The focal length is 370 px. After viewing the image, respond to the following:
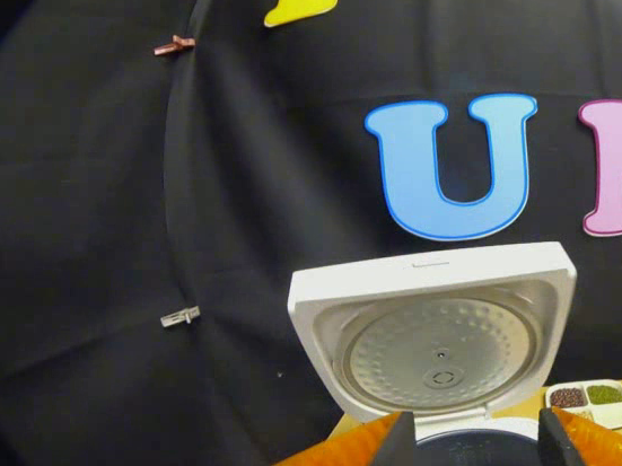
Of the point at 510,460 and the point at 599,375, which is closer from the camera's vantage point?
the point at 510,460

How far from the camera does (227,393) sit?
859mm

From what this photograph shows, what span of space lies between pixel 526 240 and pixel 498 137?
227 mm

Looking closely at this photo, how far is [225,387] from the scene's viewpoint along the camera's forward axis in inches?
33.82

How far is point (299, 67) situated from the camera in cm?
71.0

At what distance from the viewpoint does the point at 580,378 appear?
540 mm

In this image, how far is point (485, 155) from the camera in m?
0.576

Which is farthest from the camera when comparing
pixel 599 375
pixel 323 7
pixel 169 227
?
pixel 169 227

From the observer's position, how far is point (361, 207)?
697 mm

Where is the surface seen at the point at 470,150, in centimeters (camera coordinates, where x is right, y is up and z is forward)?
(27.5, 17.4, 58.8)

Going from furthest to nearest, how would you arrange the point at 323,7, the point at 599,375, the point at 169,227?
1. the point at 169,227
2. the point at 323,7
3. the point at 599,375

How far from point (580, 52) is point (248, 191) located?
2.467 feet

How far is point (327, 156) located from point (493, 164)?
0.322 meters

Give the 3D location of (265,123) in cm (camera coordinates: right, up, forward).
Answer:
(-11.5, 26.2, 75.9)

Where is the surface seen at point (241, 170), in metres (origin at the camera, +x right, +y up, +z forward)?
(-0.166, 0.153, 0.797)

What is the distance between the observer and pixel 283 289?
0.792 metres

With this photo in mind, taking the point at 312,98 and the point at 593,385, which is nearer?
the point at 593,385

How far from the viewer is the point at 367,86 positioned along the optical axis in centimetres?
65.5

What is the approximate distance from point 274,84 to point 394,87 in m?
0.270

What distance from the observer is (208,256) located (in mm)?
847

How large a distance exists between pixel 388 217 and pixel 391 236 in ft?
0.138

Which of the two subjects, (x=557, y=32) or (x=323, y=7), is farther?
(x=323, y=7)

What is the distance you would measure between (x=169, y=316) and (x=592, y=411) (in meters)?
0.896
